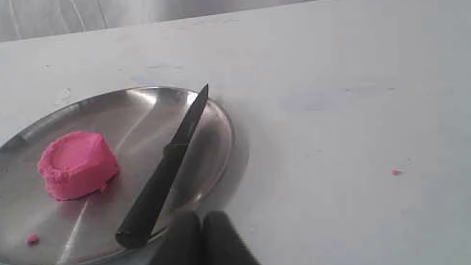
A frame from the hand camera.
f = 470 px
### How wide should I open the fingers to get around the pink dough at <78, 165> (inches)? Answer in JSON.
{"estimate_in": 2.6}

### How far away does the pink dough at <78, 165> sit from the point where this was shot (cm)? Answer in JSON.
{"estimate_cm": 42.5}

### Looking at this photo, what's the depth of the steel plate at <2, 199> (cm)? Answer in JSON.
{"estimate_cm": 46.0}

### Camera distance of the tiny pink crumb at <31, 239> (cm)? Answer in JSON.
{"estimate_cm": 39.6}

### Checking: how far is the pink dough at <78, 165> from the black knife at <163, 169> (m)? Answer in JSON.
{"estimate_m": 0.085}

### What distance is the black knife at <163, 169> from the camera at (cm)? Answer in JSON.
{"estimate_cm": 39.2}

